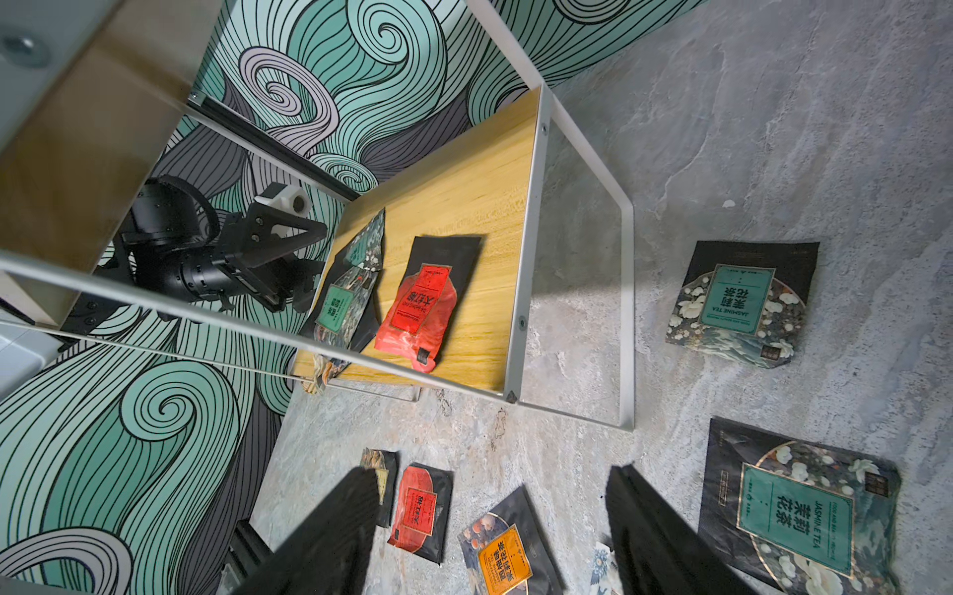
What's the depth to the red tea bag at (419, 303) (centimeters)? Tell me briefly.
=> Somewhere near 22.6 cm.
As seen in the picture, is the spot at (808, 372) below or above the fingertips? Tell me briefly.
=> The spot at (808, 372) appears above the fingertips in the picture.
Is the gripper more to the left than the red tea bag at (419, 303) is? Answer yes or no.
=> No.
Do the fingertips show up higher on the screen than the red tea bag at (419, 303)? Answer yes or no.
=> No.
